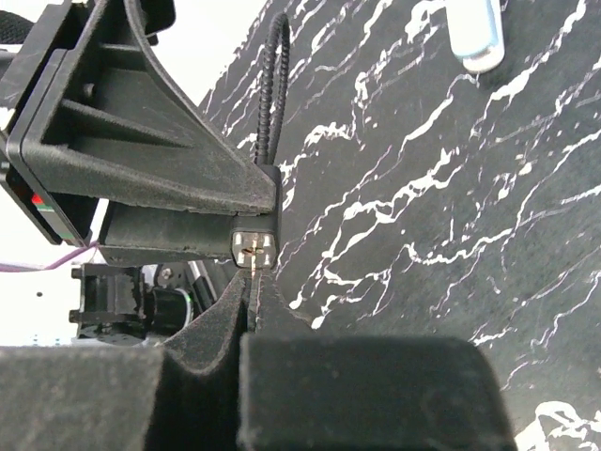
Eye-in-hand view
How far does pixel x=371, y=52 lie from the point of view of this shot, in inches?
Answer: The depth is 16.7 in.
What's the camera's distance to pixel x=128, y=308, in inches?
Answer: Maybe 16.6 in.
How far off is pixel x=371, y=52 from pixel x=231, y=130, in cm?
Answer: Around 22.0 cm, point to point.
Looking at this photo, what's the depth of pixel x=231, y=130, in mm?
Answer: The camera is 558 mm from pixel x=231, y=130.
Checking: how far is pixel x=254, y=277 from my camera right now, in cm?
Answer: 12.8 cm, roughly.
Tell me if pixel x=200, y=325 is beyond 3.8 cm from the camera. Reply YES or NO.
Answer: YES
